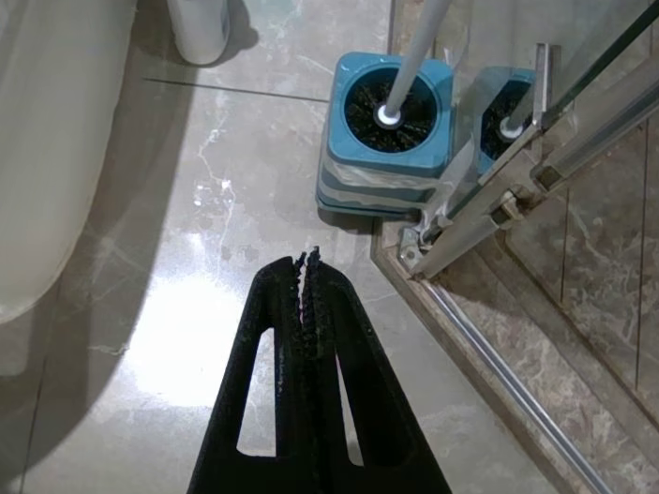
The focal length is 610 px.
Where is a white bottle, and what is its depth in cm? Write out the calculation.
Position in the image: (187, 8)
Edges: (171, 19), (226, 10)
Span in pixels = sqrt((226 - 171)**2 + (19 - 10)**2) = 56 px
Actual span ~ 5.8 cm
Distance = focal length * actual span / span in pixels = 610 * 5.8 / 56 = 63.2 cm
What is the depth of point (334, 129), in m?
0.504
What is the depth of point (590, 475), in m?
0.584
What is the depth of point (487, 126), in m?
0.411
